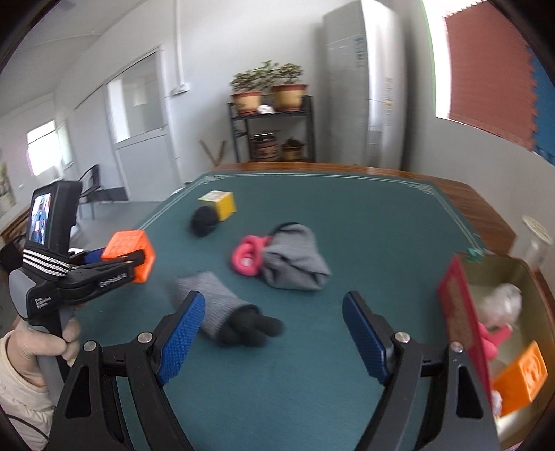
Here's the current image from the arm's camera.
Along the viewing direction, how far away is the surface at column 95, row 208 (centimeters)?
279.6 centimeters

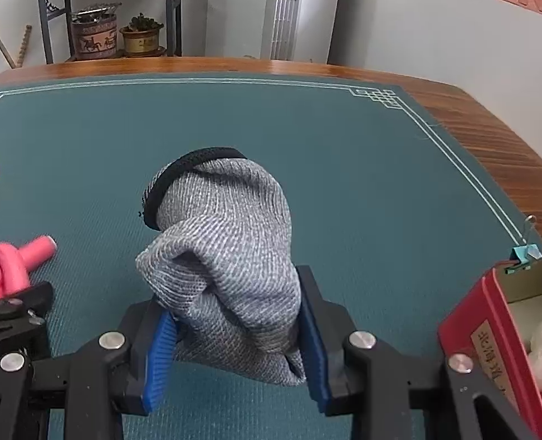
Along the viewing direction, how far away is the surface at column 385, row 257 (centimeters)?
23.7 centimeters

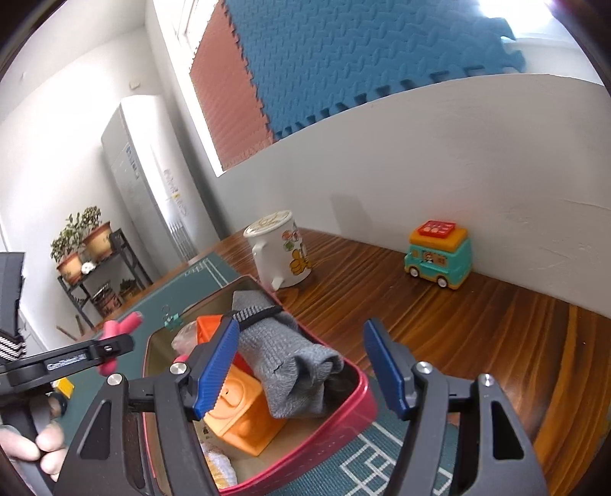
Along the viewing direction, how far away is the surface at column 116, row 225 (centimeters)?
138.9 centimeters

